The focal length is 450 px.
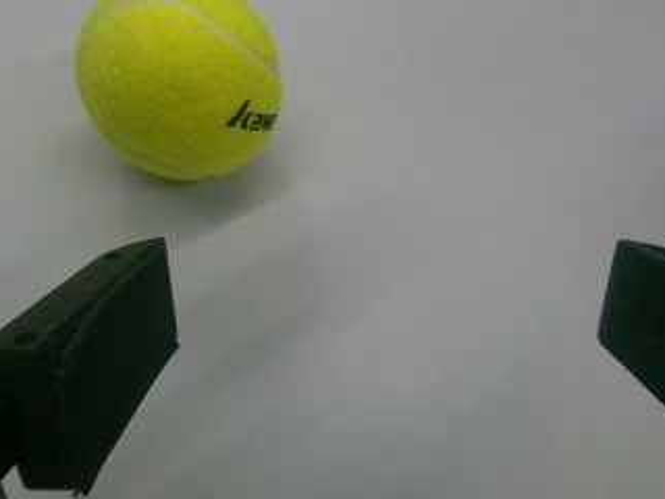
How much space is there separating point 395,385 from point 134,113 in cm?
12.3

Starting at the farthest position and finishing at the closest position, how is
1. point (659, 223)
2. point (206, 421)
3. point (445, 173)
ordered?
point (659, 223)
point (445, 173)
point (206, 421)

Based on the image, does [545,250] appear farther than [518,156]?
No

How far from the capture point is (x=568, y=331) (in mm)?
190

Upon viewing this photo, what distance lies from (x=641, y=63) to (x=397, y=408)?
0.962 feet

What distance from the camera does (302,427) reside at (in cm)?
14.8

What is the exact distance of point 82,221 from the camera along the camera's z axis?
0.16m

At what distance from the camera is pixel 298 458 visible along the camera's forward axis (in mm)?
144

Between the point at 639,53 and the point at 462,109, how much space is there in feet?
0.55

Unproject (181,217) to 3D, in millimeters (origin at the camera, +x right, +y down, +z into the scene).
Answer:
(-57, -12, 171)

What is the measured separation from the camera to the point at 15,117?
0.17 metres

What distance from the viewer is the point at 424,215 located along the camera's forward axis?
0.20m

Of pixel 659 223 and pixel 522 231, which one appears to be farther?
pixel 659 223

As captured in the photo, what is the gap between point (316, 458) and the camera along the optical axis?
5.70 inches

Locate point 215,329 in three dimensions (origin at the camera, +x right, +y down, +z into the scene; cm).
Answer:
(-4.0, 2.7, 15.5)

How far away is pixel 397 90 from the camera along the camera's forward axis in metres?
0.23

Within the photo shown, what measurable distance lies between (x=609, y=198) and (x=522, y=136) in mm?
56

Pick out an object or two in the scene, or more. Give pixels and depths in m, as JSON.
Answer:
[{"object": "ball", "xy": [177, 86], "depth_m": 0.128}]
